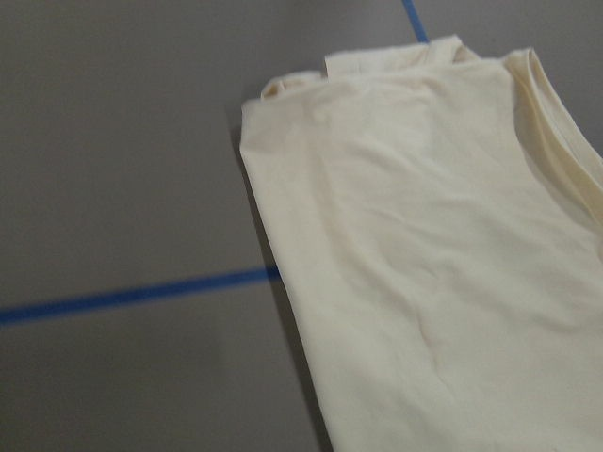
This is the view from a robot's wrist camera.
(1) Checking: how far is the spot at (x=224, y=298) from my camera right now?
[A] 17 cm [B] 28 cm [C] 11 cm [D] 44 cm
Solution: B
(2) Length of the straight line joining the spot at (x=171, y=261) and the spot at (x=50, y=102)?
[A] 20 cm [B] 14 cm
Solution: B
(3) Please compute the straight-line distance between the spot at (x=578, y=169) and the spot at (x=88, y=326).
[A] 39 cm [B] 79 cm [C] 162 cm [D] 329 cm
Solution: A
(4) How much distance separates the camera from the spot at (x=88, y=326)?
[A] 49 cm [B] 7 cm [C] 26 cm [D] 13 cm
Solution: C
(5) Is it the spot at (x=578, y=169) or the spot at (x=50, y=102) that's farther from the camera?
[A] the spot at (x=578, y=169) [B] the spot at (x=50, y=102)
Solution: A
